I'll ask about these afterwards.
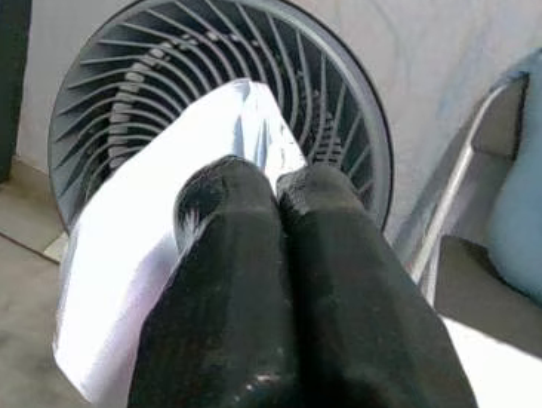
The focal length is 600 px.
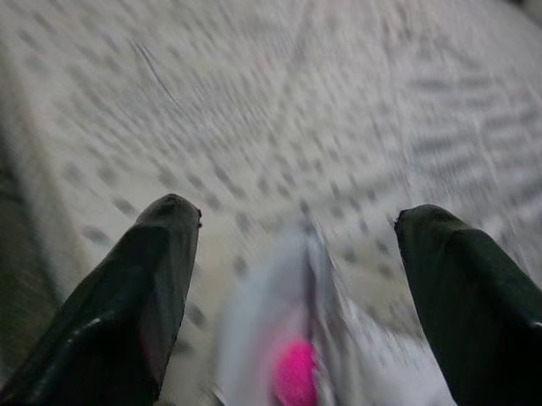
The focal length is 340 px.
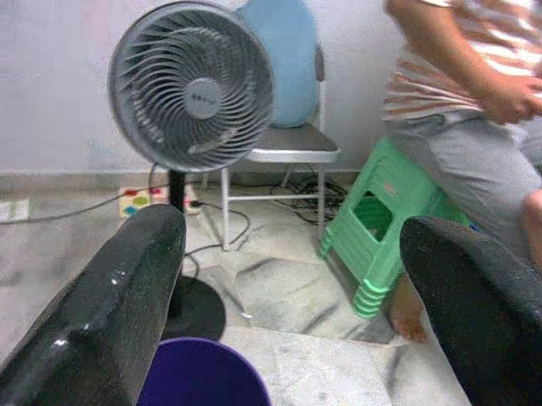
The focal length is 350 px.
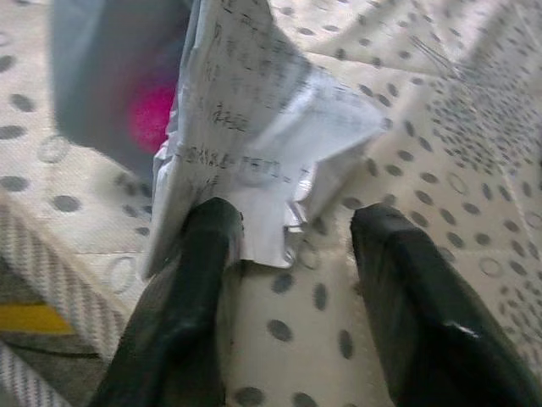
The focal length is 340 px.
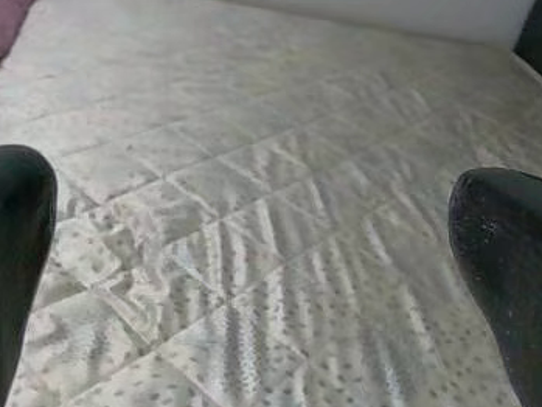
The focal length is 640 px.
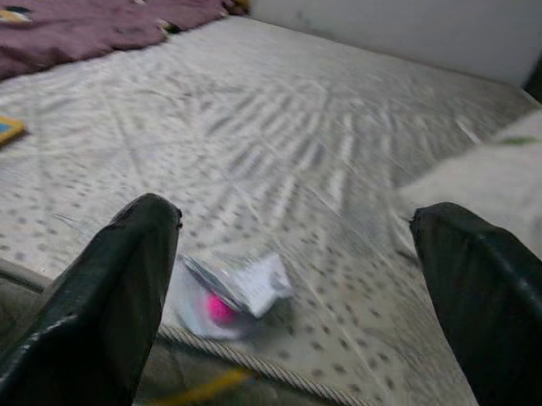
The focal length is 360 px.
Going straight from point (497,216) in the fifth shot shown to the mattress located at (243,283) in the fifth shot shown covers 57.7 centimeters.
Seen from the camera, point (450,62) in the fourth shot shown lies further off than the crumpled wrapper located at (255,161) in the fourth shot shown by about 8.6 centimeters.
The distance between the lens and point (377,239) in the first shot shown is 7.6 centimeters.
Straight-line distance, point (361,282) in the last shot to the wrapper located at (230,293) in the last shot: 13.5 centimeters.
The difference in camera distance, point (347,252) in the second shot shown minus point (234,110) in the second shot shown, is -3.2 centimeters.
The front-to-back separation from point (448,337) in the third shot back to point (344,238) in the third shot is 107.5 centimeters.
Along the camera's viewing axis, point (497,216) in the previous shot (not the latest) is 9.3 centimeters out.
